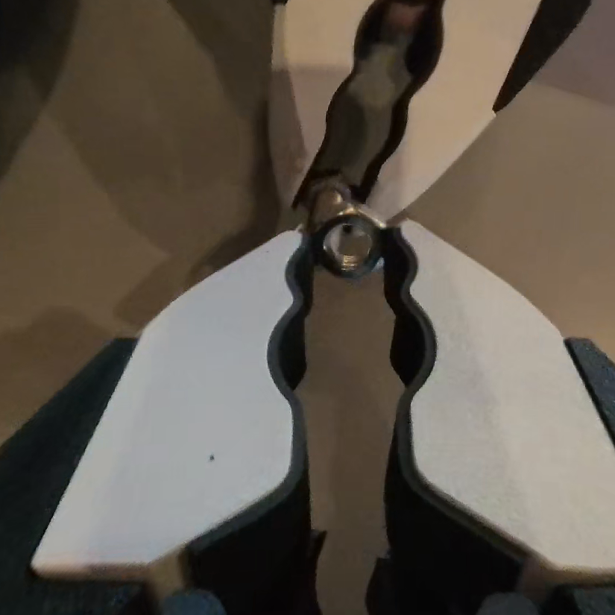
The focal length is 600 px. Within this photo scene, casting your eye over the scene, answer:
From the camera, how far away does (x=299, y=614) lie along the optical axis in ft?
0.61

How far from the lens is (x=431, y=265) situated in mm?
109

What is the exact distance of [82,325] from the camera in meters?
0.20

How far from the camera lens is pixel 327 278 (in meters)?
0.22

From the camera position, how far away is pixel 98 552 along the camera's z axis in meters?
0.07

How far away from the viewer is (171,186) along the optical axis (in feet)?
0.71

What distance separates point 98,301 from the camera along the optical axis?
0.653 ft

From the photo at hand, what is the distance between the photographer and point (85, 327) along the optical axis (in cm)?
19.6

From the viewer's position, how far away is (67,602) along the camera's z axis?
0.06 metres
